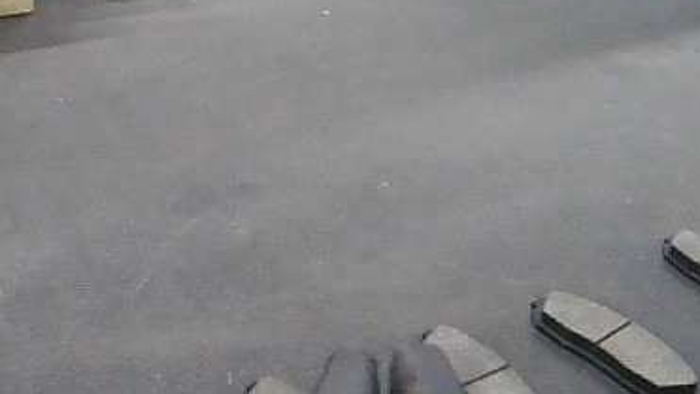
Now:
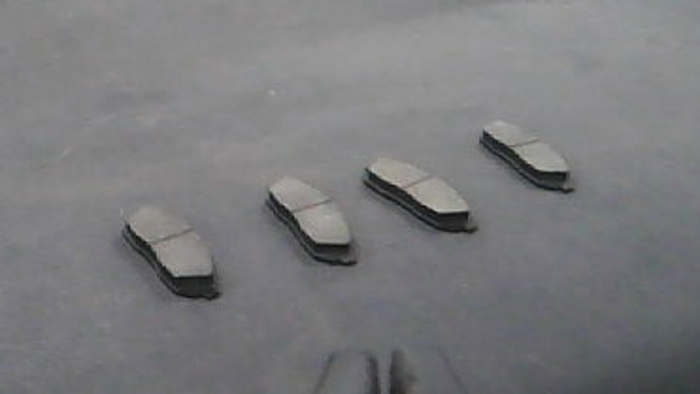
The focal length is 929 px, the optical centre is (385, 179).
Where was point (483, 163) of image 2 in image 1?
[680, 292]
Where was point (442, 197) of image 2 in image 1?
[654, 357]
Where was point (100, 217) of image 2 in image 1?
[204, 391]
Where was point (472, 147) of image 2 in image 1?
[658, 268]
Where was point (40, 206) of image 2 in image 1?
[123, 371]
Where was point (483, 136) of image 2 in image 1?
[670, 252]
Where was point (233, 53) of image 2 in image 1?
[324, 126]
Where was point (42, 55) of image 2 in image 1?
[95, 131]
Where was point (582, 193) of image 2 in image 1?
out of view
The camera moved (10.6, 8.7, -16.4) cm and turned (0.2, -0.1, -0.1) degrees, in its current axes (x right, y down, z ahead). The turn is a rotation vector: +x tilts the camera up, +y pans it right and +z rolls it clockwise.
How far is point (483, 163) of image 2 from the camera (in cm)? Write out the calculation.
In image 1: (680, 292)
Lens distortion: small
Without the rotation = (680, 292) rotated by (-0.2, 0.1, 0.1) degrees = (682, 296)
Disparity in x = 682 - 483 = 199 px
Pixels from centre = 682 - 385 = 297 px
Depth = (focal length * move right - pixels from centre * move ahead) / disparity = (929 * 10.6 - 297 * (-16.4)) / 199 = (9847.4 - (-4870.8)) / 199 = 14718.2 / 199 = 74.0 cm
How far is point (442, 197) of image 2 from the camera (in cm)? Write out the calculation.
In image 1: (654, 357)
Lens distortion: small
Without the rotation = (654, 357) rotated by (-0.2, 0.1, 0.1) degrees = (656, 361)
Disparity in x = 656 - 442 = 214 px
Pixels from centre = 656 - 385 = 271 px
Depth = (focal length * move right - pixels from centre * move ahead) / disparity = (929 * 10.6 - 271 * (-16.4)) / 214 = (9847.4 - (-4444.4)) / 214 = 14291.8 / 214 = 66.8 cm
